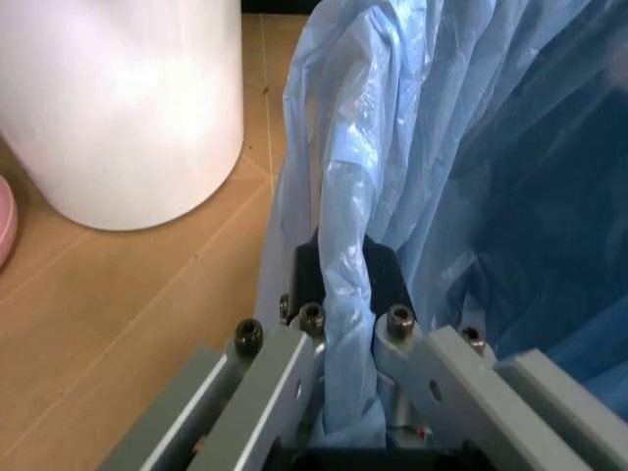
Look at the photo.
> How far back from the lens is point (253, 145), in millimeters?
602 mm
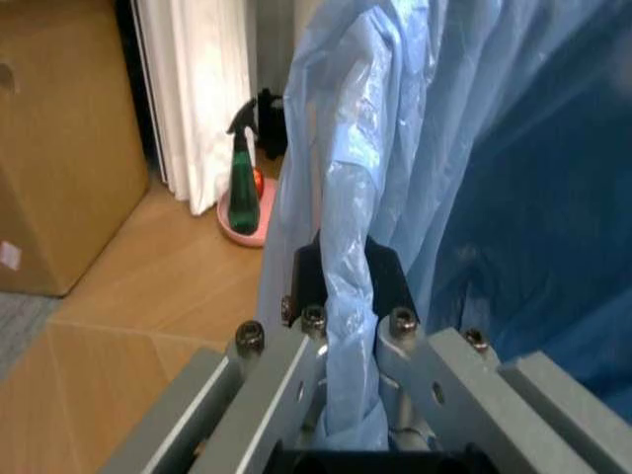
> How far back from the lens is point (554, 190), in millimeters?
200 mm
